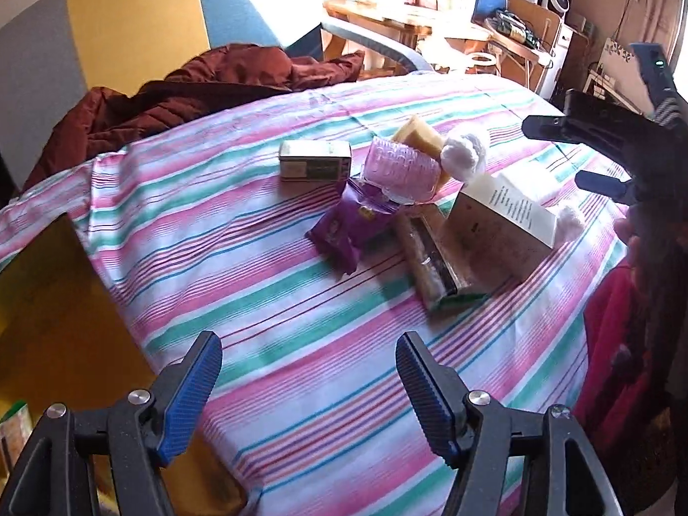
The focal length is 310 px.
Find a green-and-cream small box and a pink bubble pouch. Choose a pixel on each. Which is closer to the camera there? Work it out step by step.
Green-and-cream small box: at (315, 161), depth: about 29.2 cm
Pink bubble pouch: at (402, 168), depth: about 24.1 cm
Depths: 24.1 < 29.2
Closer to the camera: pink bubble pouch
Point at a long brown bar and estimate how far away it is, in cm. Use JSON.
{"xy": [430, 261], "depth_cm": 22.8}
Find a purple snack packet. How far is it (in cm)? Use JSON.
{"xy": [350, 228], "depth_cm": 23.6}
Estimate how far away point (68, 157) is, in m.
0.399
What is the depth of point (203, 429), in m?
0.170
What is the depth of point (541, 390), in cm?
17.2
